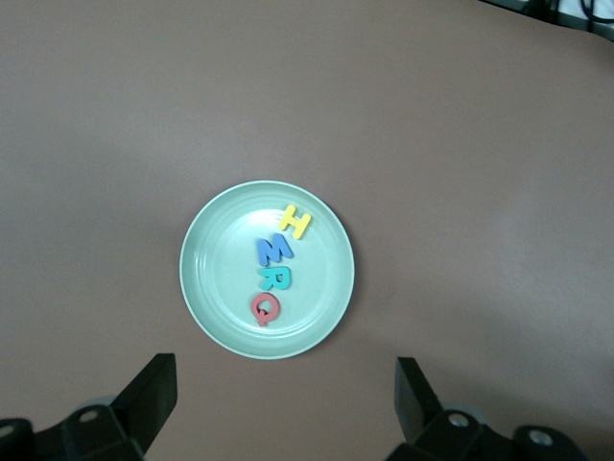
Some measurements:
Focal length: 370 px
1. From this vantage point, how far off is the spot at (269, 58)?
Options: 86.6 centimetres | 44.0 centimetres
44.0 centimetres
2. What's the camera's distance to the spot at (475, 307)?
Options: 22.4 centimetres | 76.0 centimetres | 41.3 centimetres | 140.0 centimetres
41.3 centimetres
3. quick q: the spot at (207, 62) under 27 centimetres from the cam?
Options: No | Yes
No
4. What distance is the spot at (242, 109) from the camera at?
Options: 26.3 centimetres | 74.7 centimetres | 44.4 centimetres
44.4 centimetres
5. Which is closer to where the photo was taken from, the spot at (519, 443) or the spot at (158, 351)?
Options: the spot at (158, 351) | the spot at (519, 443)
the spot at (519, 443)
